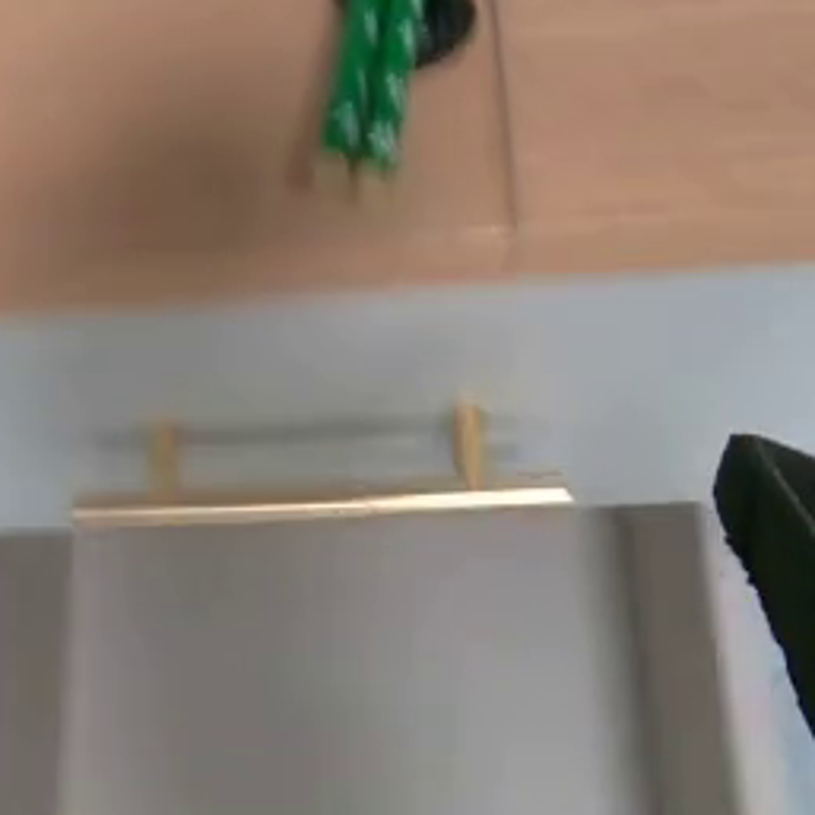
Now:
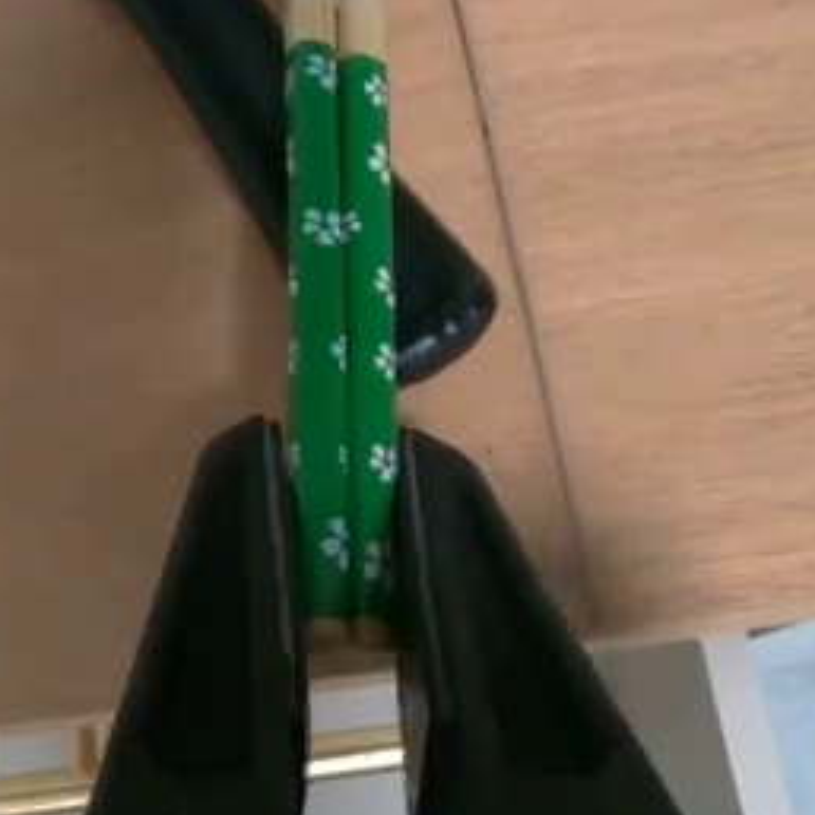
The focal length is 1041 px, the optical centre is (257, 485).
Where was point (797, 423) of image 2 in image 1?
[673, 112]
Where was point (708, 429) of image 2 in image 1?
[611, 114]
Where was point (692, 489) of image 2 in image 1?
[595, 150]
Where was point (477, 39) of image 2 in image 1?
out of view
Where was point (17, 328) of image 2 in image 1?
[156, 37]
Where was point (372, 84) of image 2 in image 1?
out of view
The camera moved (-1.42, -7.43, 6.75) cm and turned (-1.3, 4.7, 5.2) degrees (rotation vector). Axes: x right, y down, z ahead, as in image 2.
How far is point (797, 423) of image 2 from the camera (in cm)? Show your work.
Match in image 1: (673, 112)
Lens distortion: small
Without the rotation = (673, 112) rotated by (1.3, -4.7, -5.2) degrees = (545, 64)
Disparity in y = 64 - 423 = -359 px
Pixels from centre = 64 - 485 = -421 px
Depth = (focal length * move down - pixels from centre * move ahead) / disparity = (1041 * (-7.43) - (-421) * 6.75) / (-359) = (-7734.63 - (-2841.75)) / (-359) = -4892.88 / (-359) = 13.6 cm
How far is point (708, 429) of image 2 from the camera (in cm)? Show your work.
Match in image 1: (611, 114)
Lens distortion: small
Without the rotation = (611, 114) rotated by (1.3, -4.7, -5.2) degrees = (486, 70)
Disparity in y = 70 - 429 = -359 px
Pixels from centre = 70 - 485 = -415 px
Depth = (focal length * move down - pixels from centre * move ahead) / disparity = (1041 * (-7.43) - (-415) * 6.75) / (-359) = (-7734.63 - (-2801.25)) / (-359) = -4933.38 / (-359) = 13.7 cm
